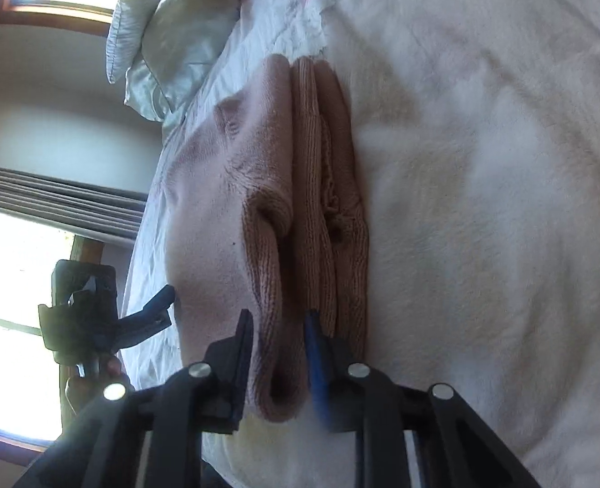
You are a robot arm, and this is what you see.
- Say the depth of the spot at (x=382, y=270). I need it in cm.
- Around 12.9 cm.
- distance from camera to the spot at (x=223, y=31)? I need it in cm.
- Estimated at 63.0 cm.
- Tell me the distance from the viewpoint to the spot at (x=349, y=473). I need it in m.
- Its depth is about 0.109 m.
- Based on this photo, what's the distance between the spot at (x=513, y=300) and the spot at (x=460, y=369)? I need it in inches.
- Around 1.3 in, point to point.
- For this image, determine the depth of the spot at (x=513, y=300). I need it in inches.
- 3.1 in.
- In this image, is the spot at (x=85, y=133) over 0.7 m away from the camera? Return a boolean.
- true
